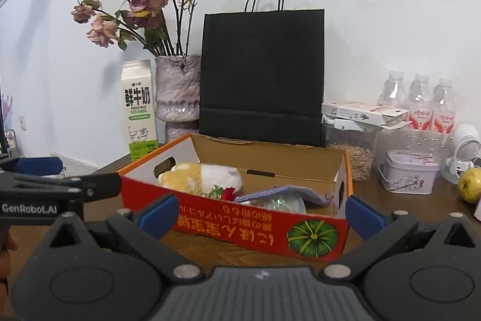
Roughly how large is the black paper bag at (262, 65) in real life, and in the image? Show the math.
Real span ≈ 25.0 cm
Edge pixels: (260, 140), (264, 11)
Span in the image = √((264 - 260)² + (140 - 11)²) = 129 px
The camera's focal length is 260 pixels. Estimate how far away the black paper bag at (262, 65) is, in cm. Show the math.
Depth = focal length × real span / span in the image = 260 × 25.0 / 129 = 50.4 cm
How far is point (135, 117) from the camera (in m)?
0.523
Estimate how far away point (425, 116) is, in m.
0.458
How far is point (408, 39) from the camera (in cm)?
47.1
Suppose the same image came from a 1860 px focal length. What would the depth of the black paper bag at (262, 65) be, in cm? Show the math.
Depth = focal length × real span / span in the image = 1860 × 25.0 / 129 = 360.5 cm
